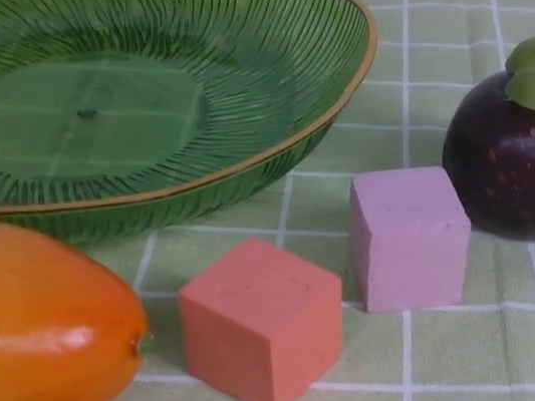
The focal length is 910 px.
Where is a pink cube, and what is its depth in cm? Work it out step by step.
Pixel: (409, 234)
Edge pixels: (405, 168), (415, 309)
Apparent span = √((415 - 405)² + (309 - 168)²) = 141 px
Actual span ≈ 4.8 cm
Distance = focal length · actual span / apparent span = 910 · 4.8 / 141 = 31.0 cm
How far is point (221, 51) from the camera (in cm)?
44.0
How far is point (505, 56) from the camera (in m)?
0.446
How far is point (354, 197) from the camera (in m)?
0.305
